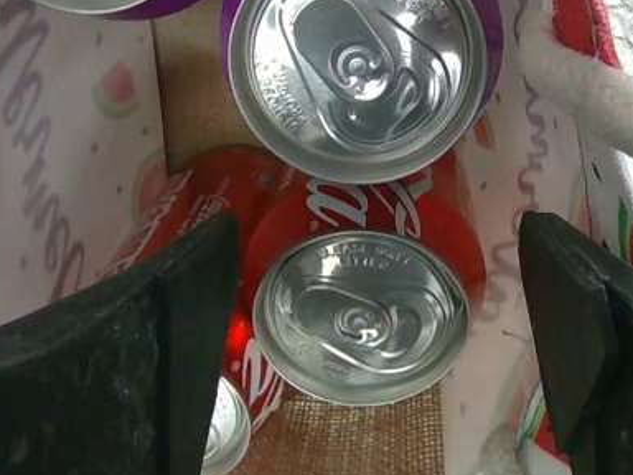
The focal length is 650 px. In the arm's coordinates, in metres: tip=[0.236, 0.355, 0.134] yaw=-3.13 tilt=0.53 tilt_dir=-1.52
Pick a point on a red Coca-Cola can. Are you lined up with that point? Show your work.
Red Coca-Cola can: at (365, 277)
Spot straight below the gripper: (381, 212)
Gap right in the picture ≈ -0.004 m
Gap up in the picture ≈ -0.015 m
Picture right, in the arm's axes = (cos(yaw), sin(yaw)) = (cos(-3.13), sin(-3.13)) = (-1.000, -0.012)
Picture up, in the arm's axes = (-sin(yaw), cos(yaw)) = (0.012, -1.000)
Move = gap right * picture right + gap up * picture up = -0.004 * (-1.000, -0.012) + (-0.015) * (0.012, -1.000) = (0.004, 0.015) m
Goal = tip + move = (0.236, 0.355) + (0.004, 0.015) = (0.240, 0.370) m
Distance to move = sqrt(0.004^2 + 0.015^2) = 0.016 m
Lined up (within 0.02 m)? 0.016 < 0.02, so yes
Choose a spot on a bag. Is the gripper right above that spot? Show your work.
Bag: at (32, 137)
Spot straight below the gripper: (381, 212)
Gap right in the picture ≈ -0.098 m
Gap up in the picture ≈ 0.009 m
Picture right, in the arm's axes = (cos(yaw), sin(yaw)) = (cos(-3.13), sin(-3.13)) = (-1.000, -0.012)
Picture up, in the arm's axes = (-sin(yaw), cos(yaw)) = (0.012, -1.000)
Move = gap right * picture right + gap up * picture up = -0.098 * (-1.000, -0.012) + 0.009 * (0.012, -1.000) = (0.098, -0.008) m
Goal = tip + move = (0.236, 0.355) + (0.098, -0.008) = (0.334, 0.347) m
Distance to move = sqrt(0.098^2 + (-0.008)^2) = 0.098 m
Lined up (within 0.02 m)? 0.098 >= 0.02, so no
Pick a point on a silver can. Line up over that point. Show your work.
Silver can: at (361, 314)
Spot straight below the gripper: (381, 212)
Gap right in the picture ≈ -0.005 m
Gap up in the picture ≈ -0.025 m
Picture right, in the arm's axes = (cos(yaw), sin(yaw)) = (cos(-3.13), sin(-3.13)) = (-1.000, -0.012)
Picture up, in the arm's axes = (-sin(yaw), cos(yaw)) = (0.012, -1.000)
Move = gap right * picture right + gap up * picture up = -0.005 * (-1.000, -0.012) + (-0.025) * (0.012, -1.000) = (0.005, 0.025) m
Goal = tip + move = (0.236, 0.355) + (0.005, 0.025) = (0.241, 0.380) m
Distance to move = sqrt(0.005^2 + 0.025^2) = 0.025 m
Lined up already (within 0.02 m)? 0.025 >= 0.02, so no
